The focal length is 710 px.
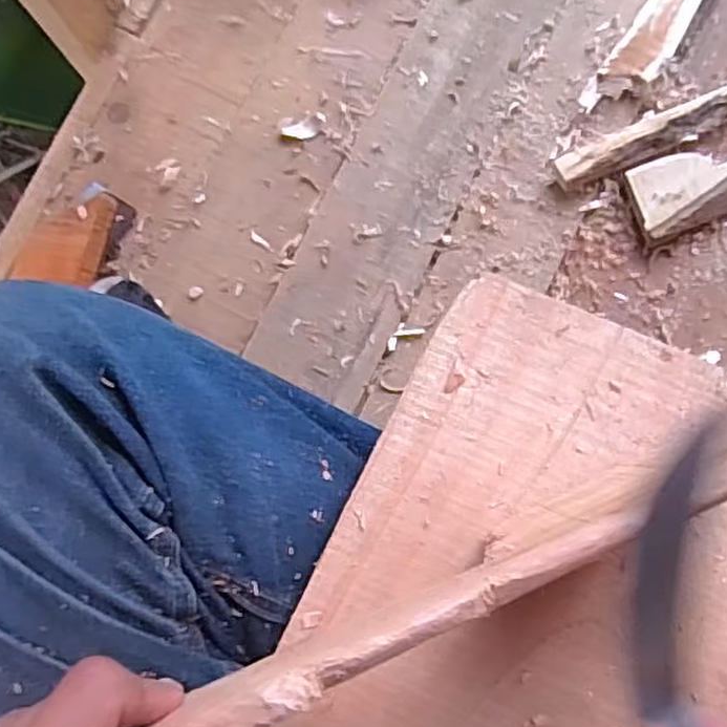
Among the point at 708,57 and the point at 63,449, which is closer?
the point at 63,449

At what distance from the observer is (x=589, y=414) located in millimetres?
336

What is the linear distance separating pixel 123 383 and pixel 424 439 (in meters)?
0.13

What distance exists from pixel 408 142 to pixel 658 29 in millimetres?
198

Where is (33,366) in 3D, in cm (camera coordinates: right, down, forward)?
(-12.1, 0.3, 28.5)

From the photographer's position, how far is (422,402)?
343 mm

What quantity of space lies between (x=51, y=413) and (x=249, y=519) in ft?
0.29

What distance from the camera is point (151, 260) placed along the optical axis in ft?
1.78

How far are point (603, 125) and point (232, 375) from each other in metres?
0.35

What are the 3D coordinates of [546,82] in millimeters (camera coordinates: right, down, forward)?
(138, -208, 539)

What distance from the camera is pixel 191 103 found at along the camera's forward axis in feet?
1.82

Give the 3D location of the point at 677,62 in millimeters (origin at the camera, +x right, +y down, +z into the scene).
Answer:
(239, -226, 536)

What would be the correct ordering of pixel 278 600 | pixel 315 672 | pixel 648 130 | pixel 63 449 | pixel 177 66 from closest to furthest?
1. pixel 315 672
2. pixel 63 449
3. pixel 278 600
4. pixel 648 130
5. pixel 177 66

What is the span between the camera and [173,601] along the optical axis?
29.7 cm

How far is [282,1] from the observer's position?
0.56 meters

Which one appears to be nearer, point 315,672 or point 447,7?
point 315,672

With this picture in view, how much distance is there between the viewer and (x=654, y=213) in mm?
501

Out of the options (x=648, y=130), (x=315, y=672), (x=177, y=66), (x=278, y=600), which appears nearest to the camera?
(x=315, y=672)

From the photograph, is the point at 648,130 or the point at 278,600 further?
the point at 648,130

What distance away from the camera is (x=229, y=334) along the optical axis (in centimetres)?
53.0

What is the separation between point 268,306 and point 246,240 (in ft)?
0.17

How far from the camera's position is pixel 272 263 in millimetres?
536

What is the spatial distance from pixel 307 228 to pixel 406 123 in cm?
10.6
